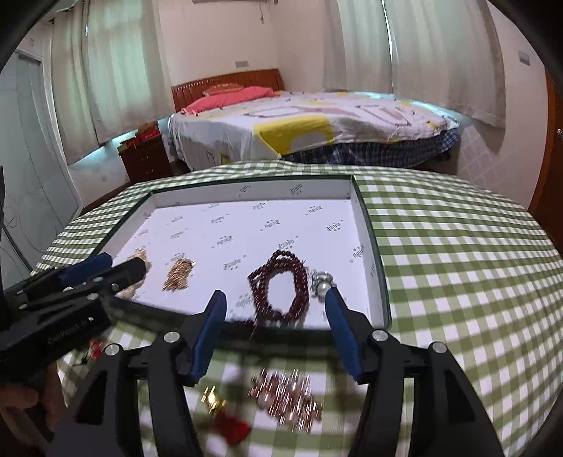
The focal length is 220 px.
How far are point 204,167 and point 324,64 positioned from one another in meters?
1.658

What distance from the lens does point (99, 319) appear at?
0.076m

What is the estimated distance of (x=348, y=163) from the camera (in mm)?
563

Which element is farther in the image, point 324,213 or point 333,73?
point 333,73

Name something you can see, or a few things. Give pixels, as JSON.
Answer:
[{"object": "bead bracelet", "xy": [280, 285]}]

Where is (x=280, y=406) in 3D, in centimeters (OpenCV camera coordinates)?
(0.4, 9.7, 10.0)

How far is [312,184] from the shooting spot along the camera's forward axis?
10.82 inches

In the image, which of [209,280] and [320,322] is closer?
[320,322]

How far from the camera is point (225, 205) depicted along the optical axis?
0.304 meters

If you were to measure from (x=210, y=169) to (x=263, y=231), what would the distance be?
270mm

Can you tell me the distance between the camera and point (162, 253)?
24.1 centimetres

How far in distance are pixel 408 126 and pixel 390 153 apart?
225 millimetres

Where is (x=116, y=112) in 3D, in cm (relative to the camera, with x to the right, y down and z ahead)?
(-159.3, -130.7, 143.6)

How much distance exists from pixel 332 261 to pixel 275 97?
6.483 ft

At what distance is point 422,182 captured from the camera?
0.962 feet

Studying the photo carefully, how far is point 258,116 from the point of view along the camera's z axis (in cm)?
57.4

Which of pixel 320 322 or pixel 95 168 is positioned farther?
pixel 95 168

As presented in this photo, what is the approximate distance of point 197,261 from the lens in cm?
22.2
